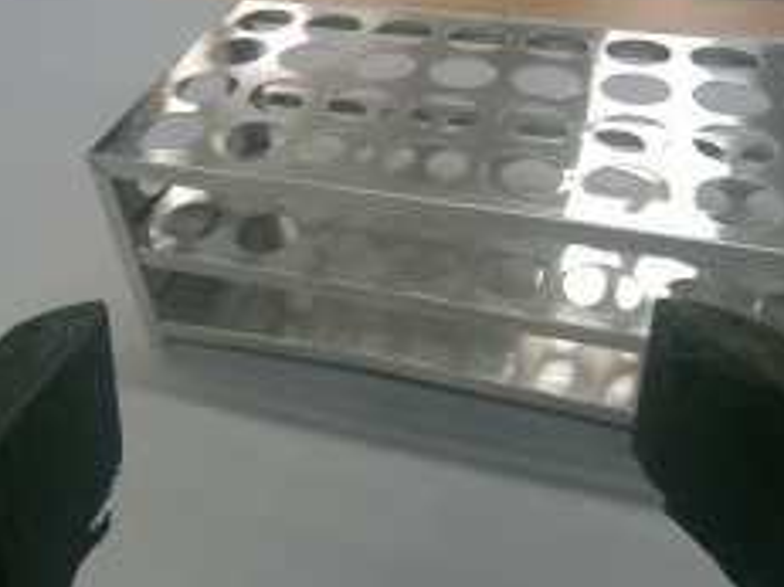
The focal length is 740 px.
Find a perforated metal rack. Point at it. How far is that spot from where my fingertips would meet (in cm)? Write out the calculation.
Where the fingertips would meet: at (383, 395), depth ≈ 11.2 cm
Perforated metal rack: at (419, 191), depth ≈ 17.2 cm
Ahead = object depth - fingertip depth = 17.2 - 11.2 = 6.0 cm
Right of the fingertips ≈ 1.3 cm
Down from the fingertips ≈ -4.4 cm
Distance = sqrt(ahead^2 + right^2 + down^2) = sqrt(6.0^2 + 1.3^2 + (-4.4)^2) = 7.6 cm
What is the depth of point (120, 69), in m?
0.388
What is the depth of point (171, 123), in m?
0.205
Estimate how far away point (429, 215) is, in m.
0.171
